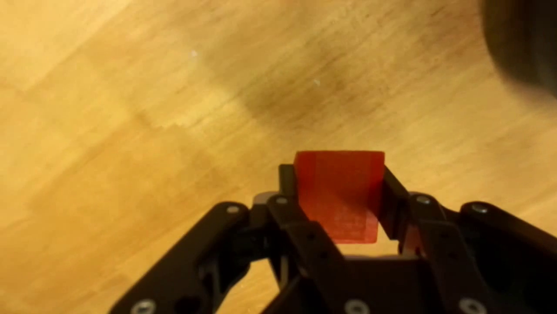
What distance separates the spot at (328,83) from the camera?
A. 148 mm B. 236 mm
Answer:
B
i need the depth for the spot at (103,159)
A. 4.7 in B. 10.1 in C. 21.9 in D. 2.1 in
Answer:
B
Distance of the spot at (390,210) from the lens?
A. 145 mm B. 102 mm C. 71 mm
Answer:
A
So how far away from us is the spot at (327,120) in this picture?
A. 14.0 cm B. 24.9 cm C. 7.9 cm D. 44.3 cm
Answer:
B
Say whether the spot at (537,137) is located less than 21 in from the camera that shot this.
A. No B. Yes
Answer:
B
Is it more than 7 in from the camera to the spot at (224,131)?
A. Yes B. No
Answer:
A
